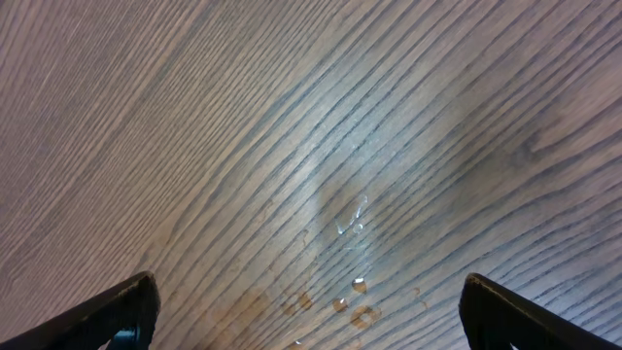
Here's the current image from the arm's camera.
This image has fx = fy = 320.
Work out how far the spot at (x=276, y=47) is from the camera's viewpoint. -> 20.2 cm
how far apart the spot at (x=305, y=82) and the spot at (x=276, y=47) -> 3.0 cm
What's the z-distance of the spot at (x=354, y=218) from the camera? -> 19.6 cm
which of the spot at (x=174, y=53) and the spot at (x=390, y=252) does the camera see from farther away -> the spot at (x=174, y=53)
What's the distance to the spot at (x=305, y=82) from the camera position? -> 19.8 cm
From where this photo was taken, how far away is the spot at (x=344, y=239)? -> 19.9 cm
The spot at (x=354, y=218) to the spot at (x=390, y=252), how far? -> 3.0 cm
